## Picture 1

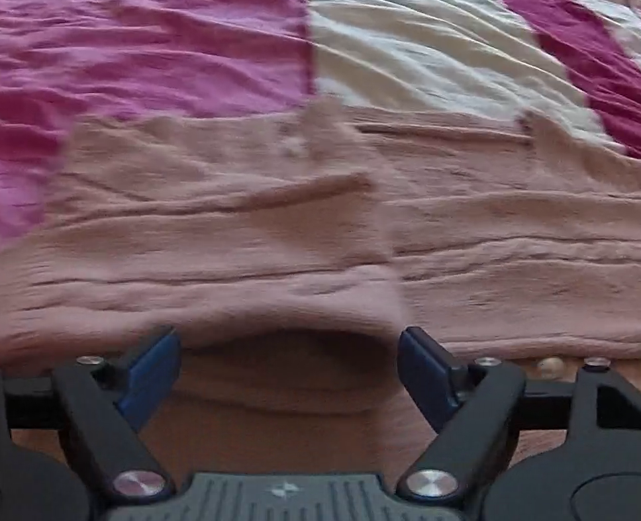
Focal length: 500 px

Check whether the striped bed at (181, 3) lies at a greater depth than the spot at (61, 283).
yes
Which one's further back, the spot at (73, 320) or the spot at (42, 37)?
I think the spot at (42, 37).
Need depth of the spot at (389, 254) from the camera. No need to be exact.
Looks like 0.23 m.
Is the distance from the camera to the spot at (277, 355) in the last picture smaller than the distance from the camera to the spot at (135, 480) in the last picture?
no
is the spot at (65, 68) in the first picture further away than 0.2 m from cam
yes
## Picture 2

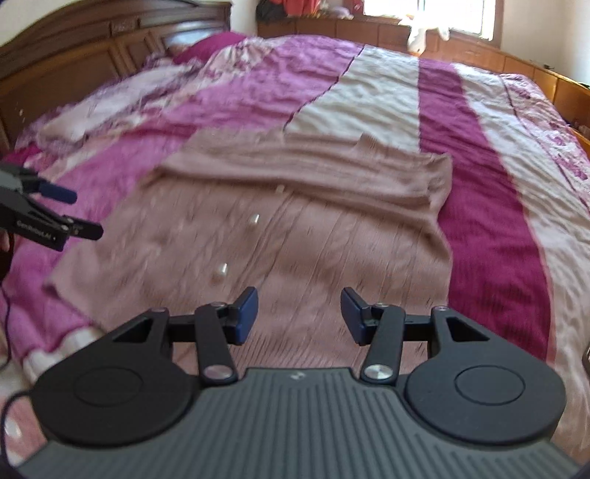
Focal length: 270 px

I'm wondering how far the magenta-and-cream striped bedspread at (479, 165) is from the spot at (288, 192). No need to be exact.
~0.35 m
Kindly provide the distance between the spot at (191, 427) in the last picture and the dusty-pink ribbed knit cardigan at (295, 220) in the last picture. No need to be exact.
Best guess: 0.28 m.
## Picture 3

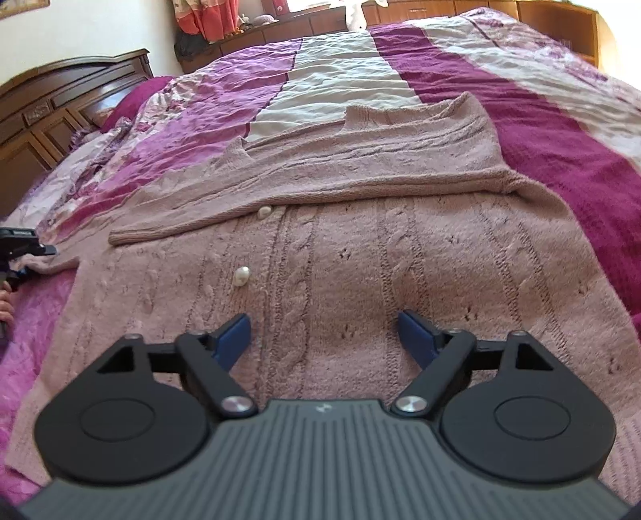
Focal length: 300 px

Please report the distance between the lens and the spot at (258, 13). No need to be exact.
It's 2.05 m away.
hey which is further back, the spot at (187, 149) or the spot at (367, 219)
The spot at (187, 149) is further away.
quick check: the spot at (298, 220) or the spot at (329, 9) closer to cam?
That's the spot at (298, 220).
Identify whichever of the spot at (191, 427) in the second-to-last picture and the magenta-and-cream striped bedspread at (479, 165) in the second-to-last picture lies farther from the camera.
I think the magenta-and-cream striped bedspread at (479, 165) in the second-to-last picture.
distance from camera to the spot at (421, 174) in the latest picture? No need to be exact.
The depth is 0.21 m.
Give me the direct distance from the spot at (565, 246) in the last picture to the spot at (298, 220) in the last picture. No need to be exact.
My estimate is 0.18 m.
